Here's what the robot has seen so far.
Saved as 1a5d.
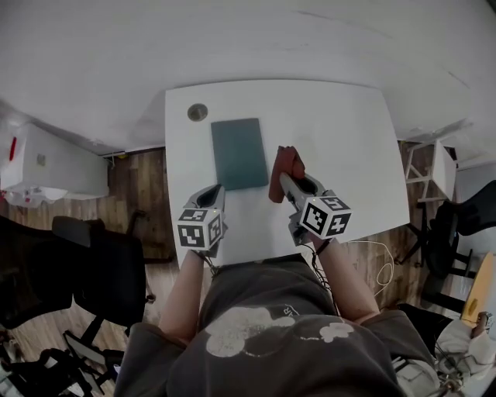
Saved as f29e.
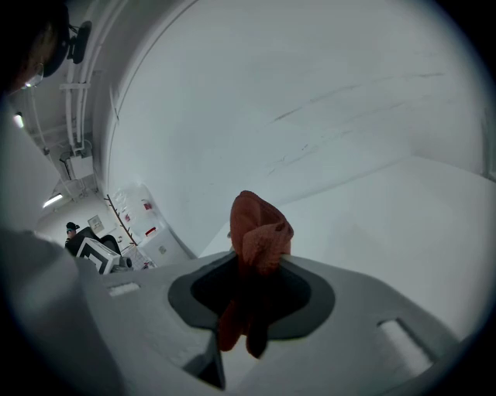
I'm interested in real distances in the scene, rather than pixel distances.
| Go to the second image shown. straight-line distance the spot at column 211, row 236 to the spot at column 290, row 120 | 78.0 centimeters |
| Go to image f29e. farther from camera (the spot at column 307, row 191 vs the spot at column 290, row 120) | The spot at column 307, row 191 |
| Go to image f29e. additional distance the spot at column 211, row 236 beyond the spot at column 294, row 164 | 32.6 centimeters |
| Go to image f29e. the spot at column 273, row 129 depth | 40.2 centimeters |
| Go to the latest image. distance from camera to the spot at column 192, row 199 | 68.4 centimeters |
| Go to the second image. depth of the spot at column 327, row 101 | 29.9 centimeters |
